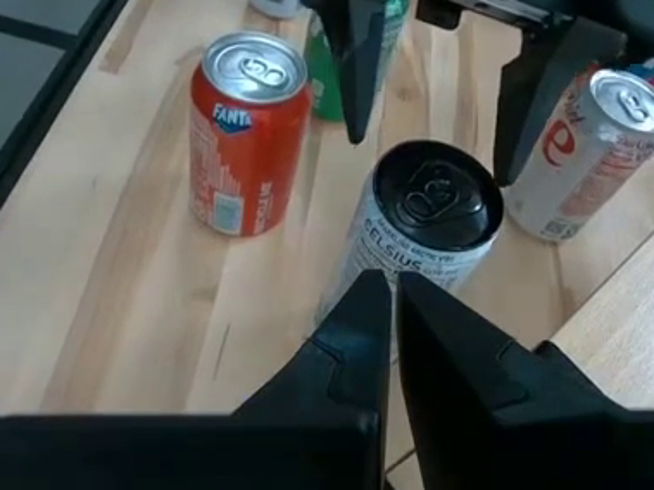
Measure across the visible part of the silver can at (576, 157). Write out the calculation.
Actual span ≈ 12.7 cm
Edge pixels: (515, 220), (647, 84)
Apparent span = sqrt((647 - 515)^2 + (220 - 84)^2) = 190 px
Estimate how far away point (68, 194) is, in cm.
36.0
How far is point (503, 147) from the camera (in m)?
0.251
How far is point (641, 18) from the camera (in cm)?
23.7
